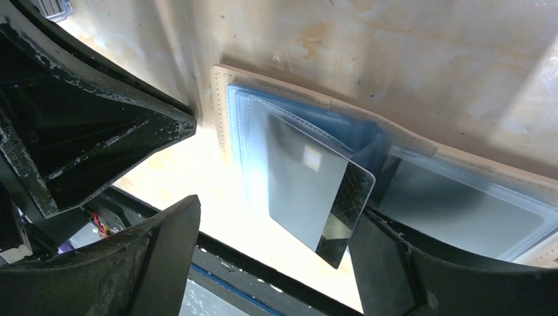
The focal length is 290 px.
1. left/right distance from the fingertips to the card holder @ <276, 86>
right by 0.1 inches
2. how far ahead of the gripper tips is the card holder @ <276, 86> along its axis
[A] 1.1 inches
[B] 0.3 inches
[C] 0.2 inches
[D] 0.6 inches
A
